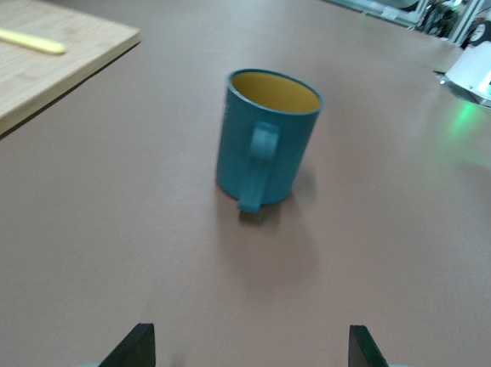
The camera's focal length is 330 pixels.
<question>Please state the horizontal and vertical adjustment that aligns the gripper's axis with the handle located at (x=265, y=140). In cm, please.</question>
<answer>It's 0.4 cm right and 10.3 cm up.</answer>
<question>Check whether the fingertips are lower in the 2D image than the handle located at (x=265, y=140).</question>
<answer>Yes.</answer>
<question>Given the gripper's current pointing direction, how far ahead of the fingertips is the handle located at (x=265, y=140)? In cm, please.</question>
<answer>I'd say 7.8 cm.</answer>
